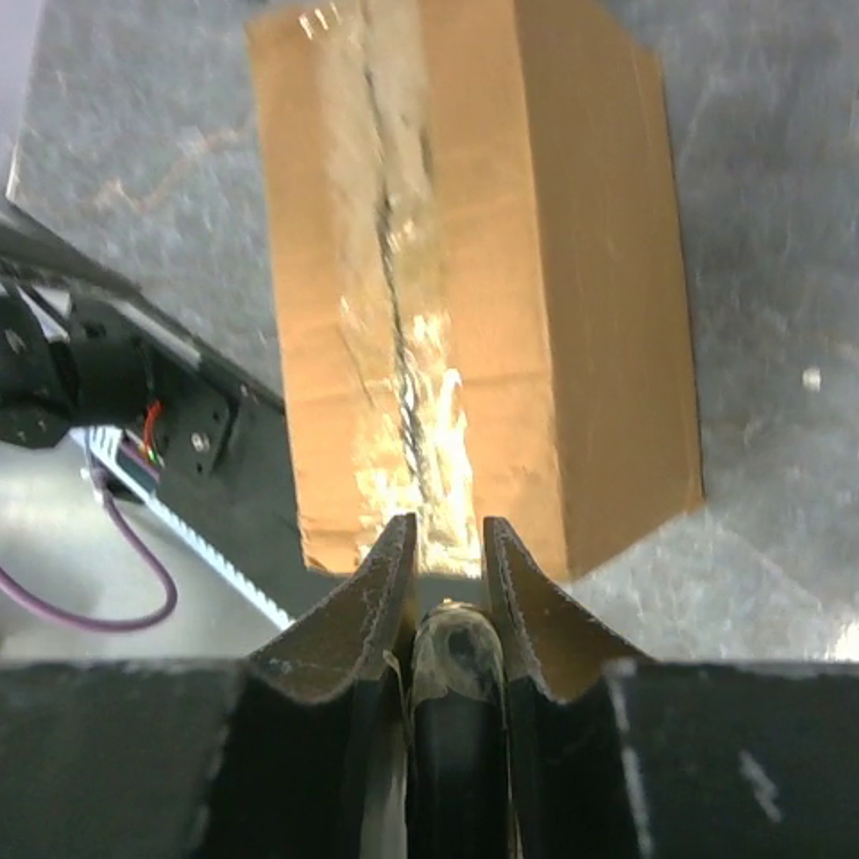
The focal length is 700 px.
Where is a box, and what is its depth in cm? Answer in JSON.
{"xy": [484, 305], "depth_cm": 21.4}
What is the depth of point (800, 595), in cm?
29.9
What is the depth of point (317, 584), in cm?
43.9
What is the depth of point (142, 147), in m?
0.504
